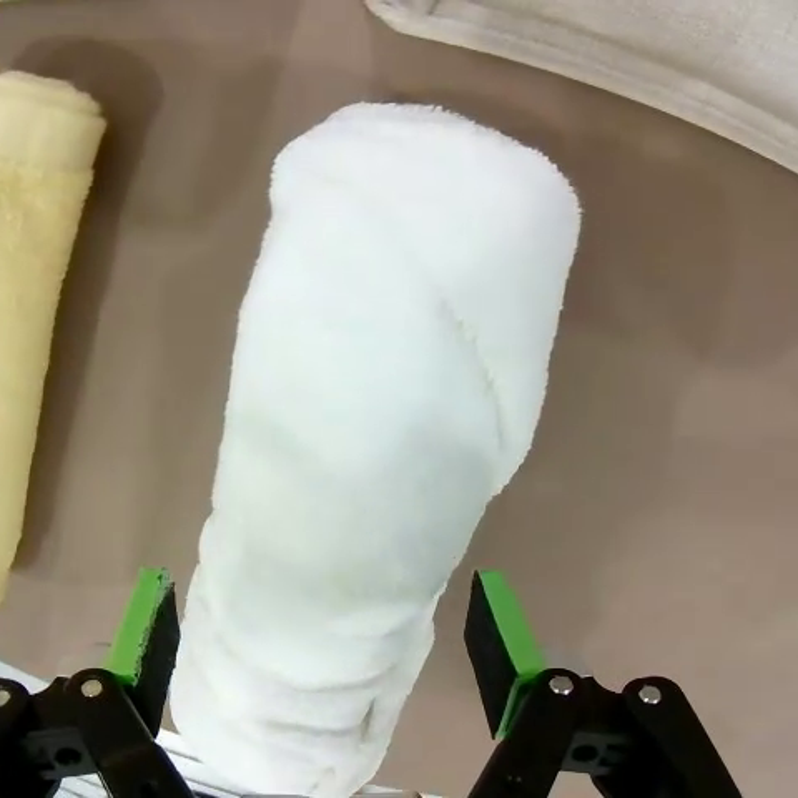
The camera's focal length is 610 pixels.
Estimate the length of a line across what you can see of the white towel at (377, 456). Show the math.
Physical size ≈ 7.1 cm
Endpoints: (225, 424), (504, 484)
Size in pixels = √((504 - 225)² + (484 - 424)²) = 285 px
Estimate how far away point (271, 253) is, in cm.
13.7
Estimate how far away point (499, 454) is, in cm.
14.3
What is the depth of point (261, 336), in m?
0.139
